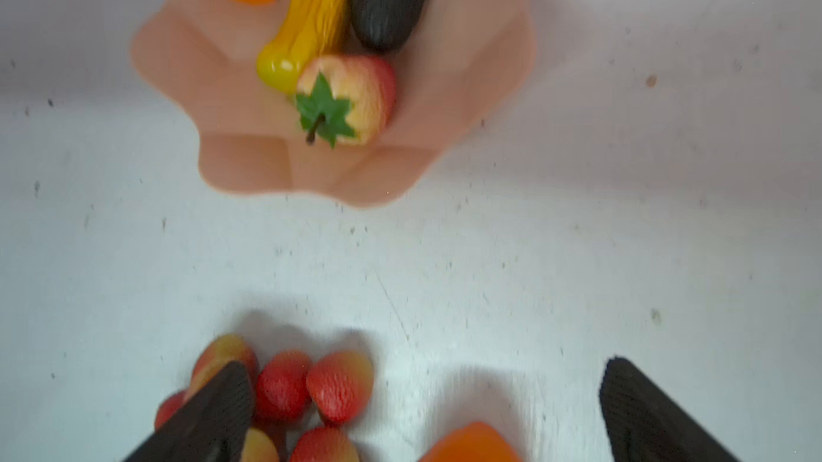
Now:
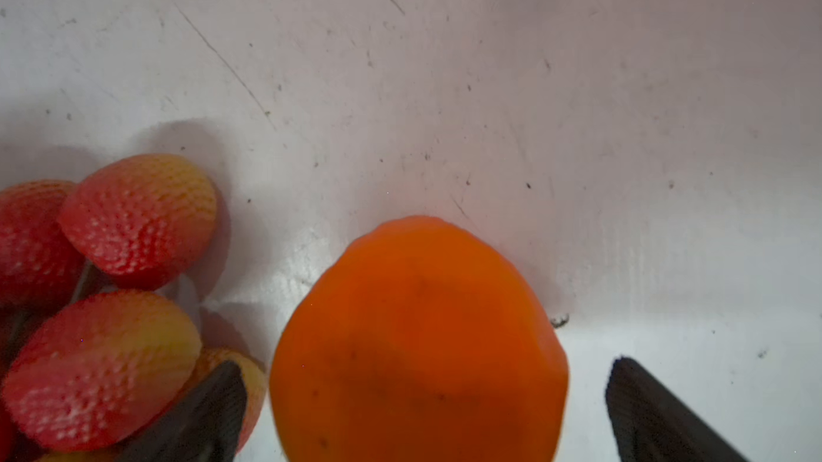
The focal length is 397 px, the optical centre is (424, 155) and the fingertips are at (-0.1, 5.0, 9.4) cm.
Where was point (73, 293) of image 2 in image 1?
[299, 419]
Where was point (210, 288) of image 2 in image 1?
[355, 427]
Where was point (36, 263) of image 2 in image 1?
[293, 400]
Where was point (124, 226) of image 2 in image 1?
[337, 391]
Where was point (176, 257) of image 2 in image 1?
[353, 412]
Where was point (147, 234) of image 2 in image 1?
[349, 401]
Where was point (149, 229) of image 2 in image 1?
[350, 398]
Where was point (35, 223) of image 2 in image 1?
[295, 378]
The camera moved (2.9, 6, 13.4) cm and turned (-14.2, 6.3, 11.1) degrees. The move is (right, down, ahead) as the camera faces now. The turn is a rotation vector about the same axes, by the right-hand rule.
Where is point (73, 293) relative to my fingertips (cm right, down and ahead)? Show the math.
Same point in image 1: (299, 419)
Lens distortion: small
Without the rotation = (299, 419) rotated by (14.2, -6.3, -11.1) degrees = (309, 321)
Disparity in x = 309 - 73 = 236 px
Pixels from centre = 309 - 424 = -115 px
Depth = (focal length · move right - pixels from centre · move ahead) / disparity = (397 · 2.9 - (-115) · 13.4) / 236 = (1151.3 - (-1541)) / 236 = 2692.3 / 236 = 11.4 cm
Right of the camera ≈ -10.1 cm
Down from the camera ≈ 3.7 cm
Offset = (right, down, depth) - fingertips = (-10.1, 3.7, 11.4) - (-0.1, 5.0, 9.4) = (-10.0, -1.3, 2.0) cm
Would closing now pinch that exact spot? no
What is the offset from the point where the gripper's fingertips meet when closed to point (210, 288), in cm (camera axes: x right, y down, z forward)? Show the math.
Same point in image 1: (355, 427)
Lens distortion: small
Without the rotation = (355, 427) rotated by (14.2, -6.3, -11.1) degrees = (360, 316)
Disparity in x = 360 - 210 = 150 px
Pixels from centre = 360 - 424 = -64 px
Depth = (focal length · move right - pixels from centre · move ahead) / disparity = (397 · 2.9 - (-64) · 13.4) / 150 = (1151.3 - (-857.6)) / 150 = 2008.9 / 150 = 13.4 cm
Right of the camera ≈ -7.2 cm
Down from the camera ≈ 4.2 cm
Offset = (right, down, depth) - fingertips = (-7.2, 4.2, 13.4) - (-0.1, 5.0, 9.4) = (-7.1, -0.8, 4.0) cm
Would closing now pinch that exact spot? no
